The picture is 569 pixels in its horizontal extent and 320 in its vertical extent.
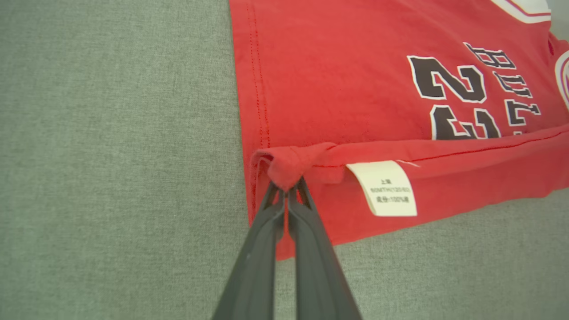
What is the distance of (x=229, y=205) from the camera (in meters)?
0.13

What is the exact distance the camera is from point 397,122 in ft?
0.51

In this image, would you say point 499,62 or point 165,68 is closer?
point 165,68

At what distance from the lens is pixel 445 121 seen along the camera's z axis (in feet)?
0.54

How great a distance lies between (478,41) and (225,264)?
30.4cm

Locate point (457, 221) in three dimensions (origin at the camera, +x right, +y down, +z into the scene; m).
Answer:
(0.131, 0.050, 0.155)

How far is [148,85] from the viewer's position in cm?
13.5

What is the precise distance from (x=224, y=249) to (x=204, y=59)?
12.2 centimetres

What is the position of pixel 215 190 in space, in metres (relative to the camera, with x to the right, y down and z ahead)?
(-0.039, 0.021, 0.129)

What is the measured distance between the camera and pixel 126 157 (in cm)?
12.4

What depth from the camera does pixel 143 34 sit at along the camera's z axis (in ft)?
0.47

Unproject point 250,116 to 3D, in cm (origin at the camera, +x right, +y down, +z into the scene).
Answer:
(-2.0, -2.4, 13.8)

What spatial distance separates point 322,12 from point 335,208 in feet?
0.49

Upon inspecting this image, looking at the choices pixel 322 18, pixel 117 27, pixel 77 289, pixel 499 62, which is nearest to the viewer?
pixel 77 289

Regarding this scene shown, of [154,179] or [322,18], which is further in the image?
[322,18]

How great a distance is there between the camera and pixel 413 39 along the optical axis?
182mm

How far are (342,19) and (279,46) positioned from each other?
0.06m

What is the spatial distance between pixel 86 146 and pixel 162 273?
85 mm

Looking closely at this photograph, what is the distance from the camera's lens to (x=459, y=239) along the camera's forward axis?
15.3cm

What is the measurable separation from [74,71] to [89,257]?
0.11 m

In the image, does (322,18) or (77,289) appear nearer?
(77,289)

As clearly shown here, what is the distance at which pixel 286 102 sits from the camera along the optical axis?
0.472 feet

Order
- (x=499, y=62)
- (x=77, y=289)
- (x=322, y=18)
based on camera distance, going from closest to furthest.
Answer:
(x=77, y=289)
(x=322, y=18)
(x=499, y=62)
